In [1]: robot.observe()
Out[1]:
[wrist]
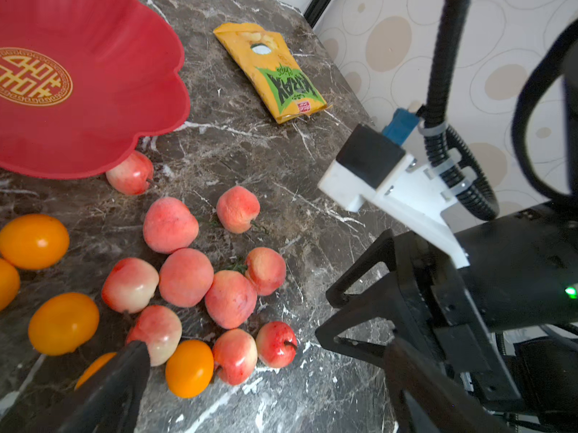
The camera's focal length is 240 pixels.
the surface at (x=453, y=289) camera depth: 12.4 centimeters.
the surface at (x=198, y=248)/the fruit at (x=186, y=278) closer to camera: The fruit at (x=186, y=278).
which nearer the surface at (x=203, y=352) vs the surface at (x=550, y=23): The surface at (x=203, y=352).
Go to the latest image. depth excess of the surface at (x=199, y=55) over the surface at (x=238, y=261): 9.2 centimeters.
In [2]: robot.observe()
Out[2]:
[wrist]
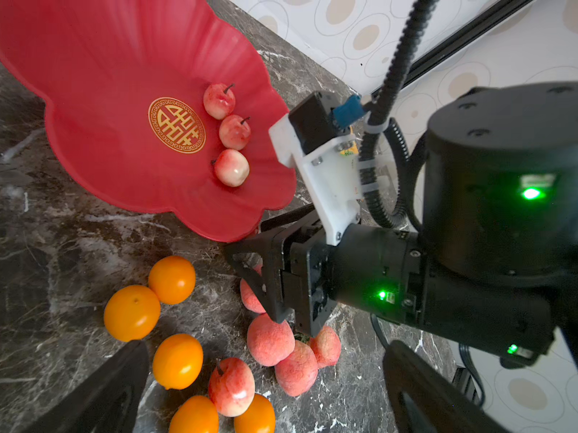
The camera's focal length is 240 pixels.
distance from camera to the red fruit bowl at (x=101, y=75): 19.3 centimeters.
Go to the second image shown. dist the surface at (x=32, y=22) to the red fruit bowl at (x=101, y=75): 5.5 centimeters.
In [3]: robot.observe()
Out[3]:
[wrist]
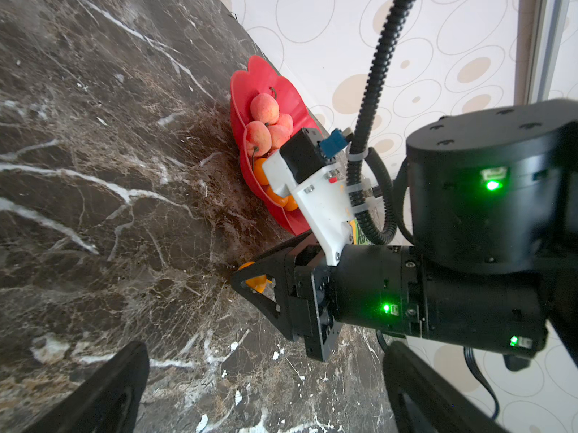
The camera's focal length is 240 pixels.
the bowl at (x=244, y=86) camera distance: 29.4 centimeters.
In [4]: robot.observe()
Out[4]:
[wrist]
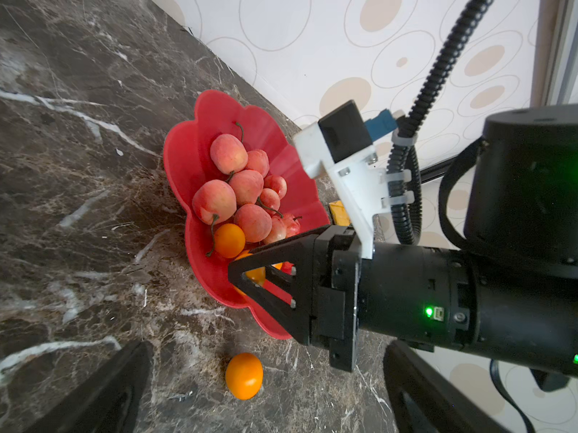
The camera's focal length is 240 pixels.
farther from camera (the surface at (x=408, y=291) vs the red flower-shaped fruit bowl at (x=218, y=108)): The red flower-shaped fruit bowl at (x=218, y=108).
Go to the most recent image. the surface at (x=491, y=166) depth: 12.4 centimeters.
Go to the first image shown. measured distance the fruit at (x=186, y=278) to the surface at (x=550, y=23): 68.9 centimeters.
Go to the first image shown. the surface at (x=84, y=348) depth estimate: 14.7 centimeters.
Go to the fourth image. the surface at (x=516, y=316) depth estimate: 13.1 centimeters.
